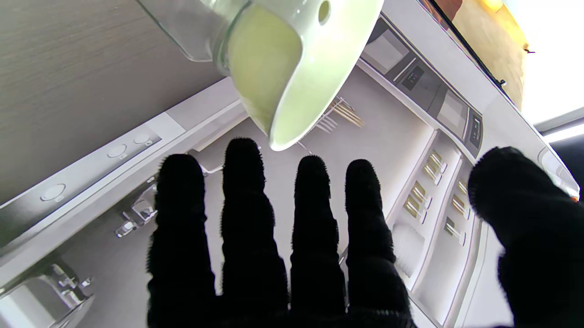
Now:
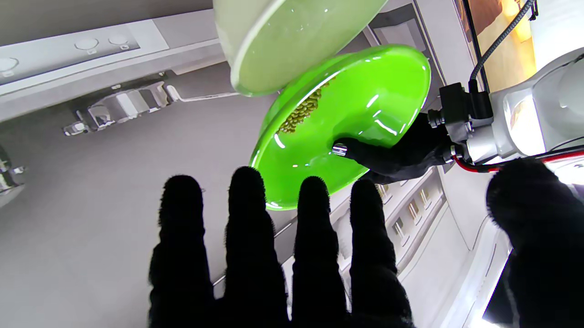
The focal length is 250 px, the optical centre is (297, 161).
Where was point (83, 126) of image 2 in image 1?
[131, 224]
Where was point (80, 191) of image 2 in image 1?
[142, 285]
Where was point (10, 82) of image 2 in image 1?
[63, 205]
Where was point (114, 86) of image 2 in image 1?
[149, 180]
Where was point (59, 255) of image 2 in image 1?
out of view
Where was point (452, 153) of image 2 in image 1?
moved
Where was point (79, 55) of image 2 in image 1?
[113, 163]
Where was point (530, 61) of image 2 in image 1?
[512, 25]
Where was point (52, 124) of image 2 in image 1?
[105, 230]
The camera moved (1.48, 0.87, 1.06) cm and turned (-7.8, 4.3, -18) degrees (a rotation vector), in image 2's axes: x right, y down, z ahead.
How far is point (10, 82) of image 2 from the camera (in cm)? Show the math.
Same point in image 1: (63, 205)
Lens distortion: too large to triangulate
Depth by eye: about 32.6 cm
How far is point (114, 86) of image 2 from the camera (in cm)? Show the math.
Same point in image 1: (149, 180)
Lens distortion: small
Corrected for the turn = (149, 180) rotated by (7.8, -4.3, 18) degrees = (128, 94)
Parallax in x = 128 - 114 = 14 px
Pixels from centre = 128 - 297 = -169 px
Depth = (focal length * move right - pixels from centre * move ahead) / parallax = (250 * 1.48 - (-169) * 1.06) / 14 = (370 - (-179.14)) / 14 = 549.14 / 14 = 39.2 cm
